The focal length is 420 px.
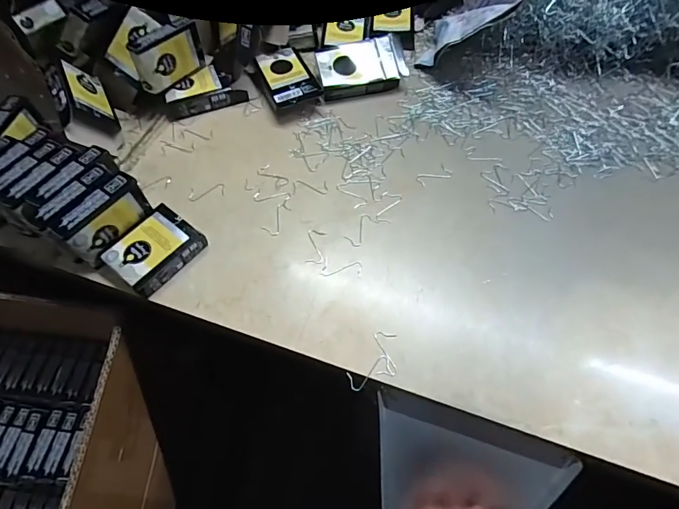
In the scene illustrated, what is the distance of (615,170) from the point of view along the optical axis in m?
0.409

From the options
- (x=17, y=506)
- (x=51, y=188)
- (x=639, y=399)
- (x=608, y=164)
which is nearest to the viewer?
(x=639, y=399)

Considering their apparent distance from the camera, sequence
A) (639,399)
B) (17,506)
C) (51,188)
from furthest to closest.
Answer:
(17,506) → (51,188) → (639,399)

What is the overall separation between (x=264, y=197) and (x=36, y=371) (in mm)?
352

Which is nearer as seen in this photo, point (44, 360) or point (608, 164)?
point (608, 164)

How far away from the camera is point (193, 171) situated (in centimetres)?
42.5

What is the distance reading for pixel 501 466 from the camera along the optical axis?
318 mm

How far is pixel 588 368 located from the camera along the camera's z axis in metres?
0.316

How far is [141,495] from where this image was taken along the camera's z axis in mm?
440

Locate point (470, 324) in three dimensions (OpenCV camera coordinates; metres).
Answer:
(0.106, 0.056, 0.338)

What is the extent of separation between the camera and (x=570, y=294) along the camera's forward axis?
0.350 m

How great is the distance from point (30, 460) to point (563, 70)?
0.731 meters

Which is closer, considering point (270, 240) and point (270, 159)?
point (270, 240)

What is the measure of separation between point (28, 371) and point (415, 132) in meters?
0.521

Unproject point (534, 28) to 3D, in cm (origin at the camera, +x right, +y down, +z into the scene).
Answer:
(22.4, -25.9, 47.7)

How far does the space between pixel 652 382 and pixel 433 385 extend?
16.0cm

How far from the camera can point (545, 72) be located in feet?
1.589

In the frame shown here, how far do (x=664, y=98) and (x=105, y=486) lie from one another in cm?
68.3

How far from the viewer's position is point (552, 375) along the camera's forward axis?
314 mm

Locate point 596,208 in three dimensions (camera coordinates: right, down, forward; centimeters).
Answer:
(24.2, -4.4, 39.1)

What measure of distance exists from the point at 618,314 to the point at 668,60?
0.331m

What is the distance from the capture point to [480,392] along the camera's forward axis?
307mm
